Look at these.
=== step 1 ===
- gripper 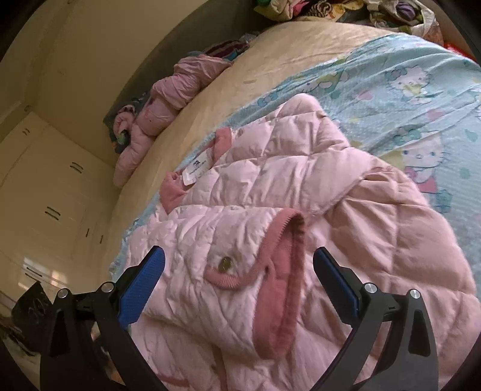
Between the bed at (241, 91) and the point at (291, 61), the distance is 8 inches.
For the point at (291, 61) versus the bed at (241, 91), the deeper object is the bed at (241, 91).
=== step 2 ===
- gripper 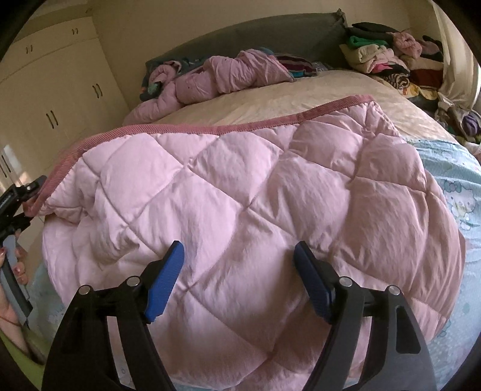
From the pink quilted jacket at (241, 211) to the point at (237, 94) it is 42 inches.
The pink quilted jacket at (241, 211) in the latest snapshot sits 6 inches from the camera.
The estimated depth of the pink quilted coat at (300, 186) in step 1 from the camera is 7 inches.
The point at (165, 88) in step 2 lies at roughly 46 inches from the camera.
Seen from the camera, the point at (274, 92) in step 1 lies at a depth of 16 inches.
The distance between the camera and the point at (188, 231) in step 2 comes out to 5 inches.
